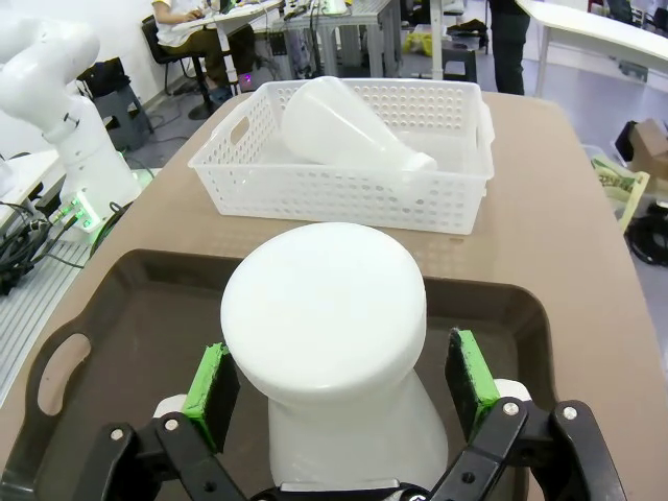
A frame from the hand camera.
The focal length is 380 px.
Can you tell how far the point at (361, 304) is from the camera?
8.7 cm

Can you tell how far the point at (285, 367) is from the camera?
7.7 cm

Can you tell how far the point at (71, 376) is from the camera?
27.2 cm

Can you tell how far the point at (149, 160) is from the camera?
241.0 cm

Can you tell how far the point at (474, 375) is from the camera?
10.5 cm

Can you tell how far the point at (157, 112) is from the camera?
308.1 cm

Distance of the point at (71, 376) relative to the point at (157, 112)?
348.2 cm

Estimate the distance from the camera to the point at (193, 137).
56.1 cm

